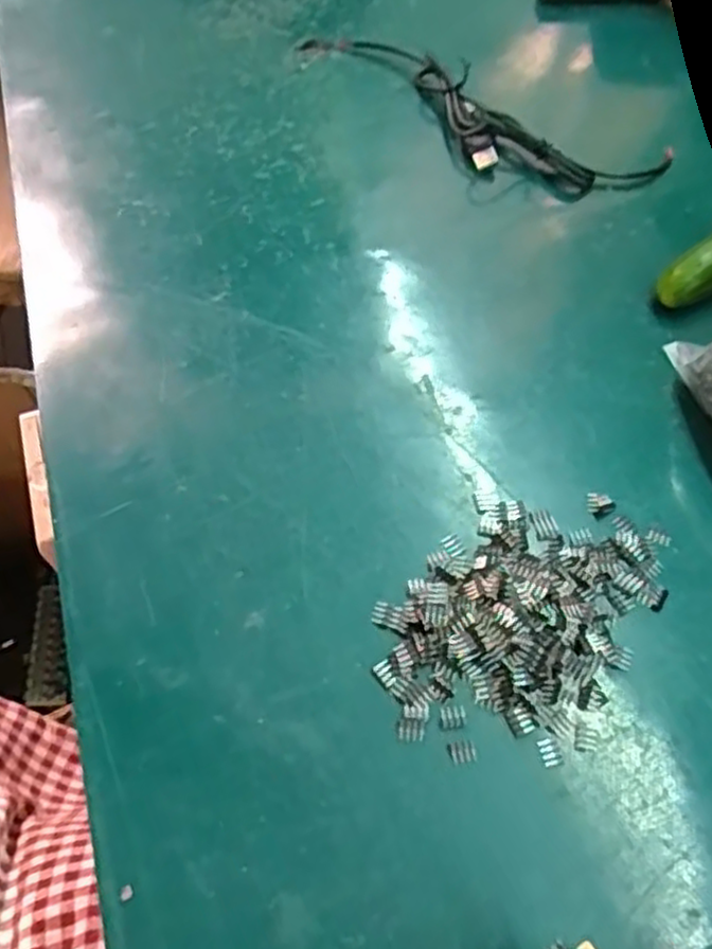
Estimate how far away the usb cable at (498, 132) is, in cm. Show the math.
Edges: (298, 47), (637, 189)
Real size ≈ 22.7 cm
Size in the image = √((637 − 298)² + (189 − 47)²) = 368 px
Focal length ≈ 750 px
Distance from the camera = focal length × real size / size in the image = 750 × 22.7 / 368 = 46.3 cm
